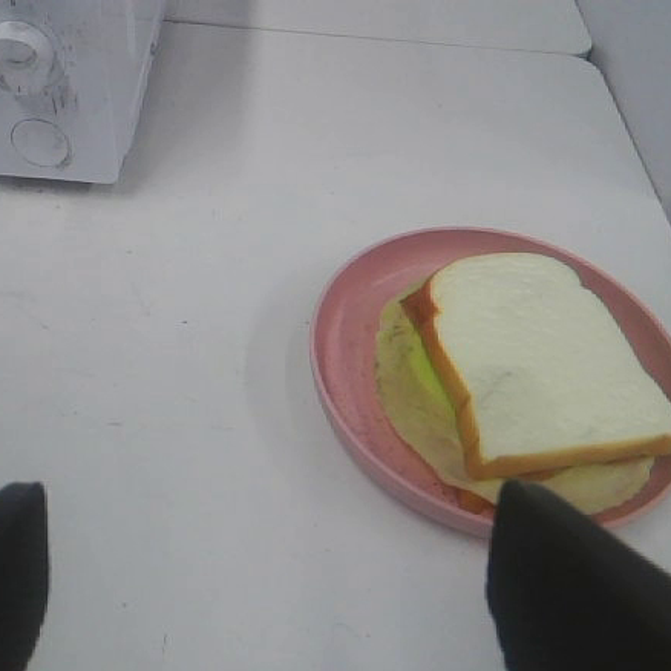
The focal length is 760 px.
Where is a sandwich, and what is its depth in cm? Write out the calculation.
Pixel: (509, 376)
Opposite edges: (436, 273), (597, 512)
Span in the image = √((597 - 436)² + (512 - 273)²) = 288 px
Real span ≈ 14.8 cm
Distance = focal length · real span / span in the image = 760 · 14.8 / 288 = 39.1 cm
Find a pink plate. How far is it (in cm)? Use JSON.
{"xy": [400, 261], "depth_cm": 47.9}
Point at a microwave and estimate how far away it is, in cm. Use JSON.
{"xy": [36, 80], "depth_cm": 43.5}
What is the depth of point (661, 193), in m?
0.574
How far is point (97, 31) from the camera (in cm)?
42.8
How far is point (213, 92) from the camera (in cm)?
61.8
